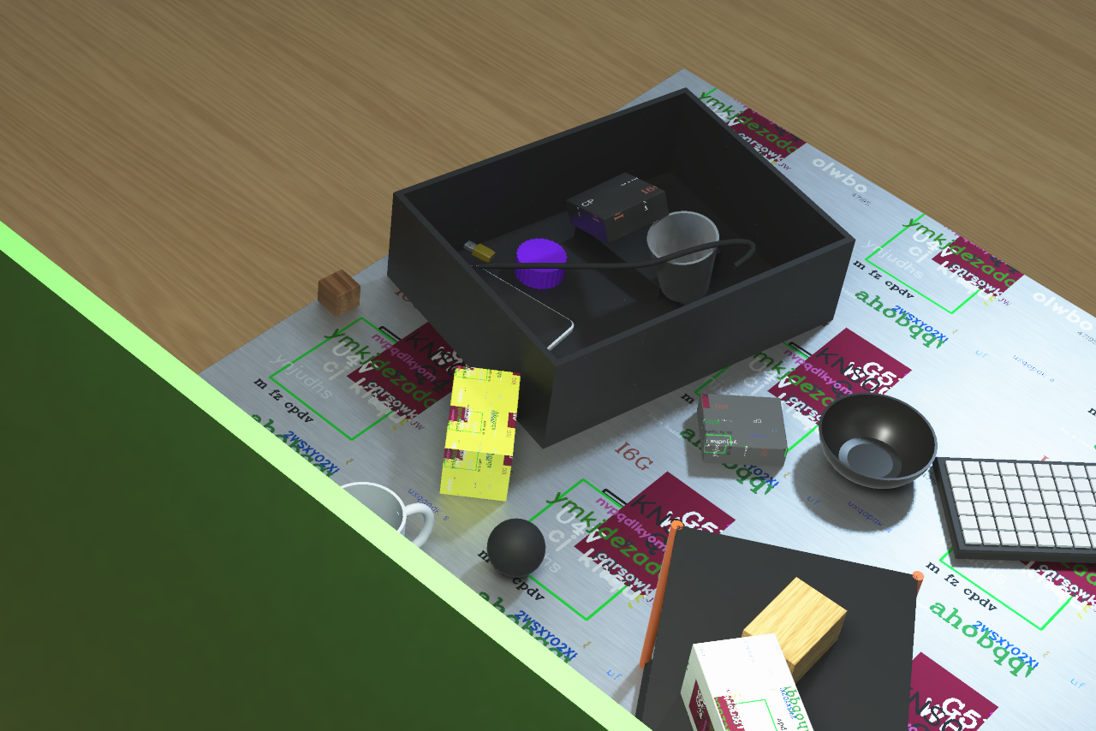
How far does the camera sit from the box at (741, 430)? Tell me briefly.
Close to 2.17 m.
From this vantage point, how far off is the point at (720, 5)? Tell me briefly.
4.36 m or so.
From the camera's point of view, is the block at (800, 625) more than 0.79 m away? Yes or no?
yes
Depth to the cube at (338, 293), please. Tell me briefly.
2.24 m.
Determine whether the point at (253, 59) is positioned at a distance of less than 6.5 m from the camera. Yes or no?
yes
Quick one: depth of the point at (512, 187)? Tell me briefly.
Approximately 2.34 m.
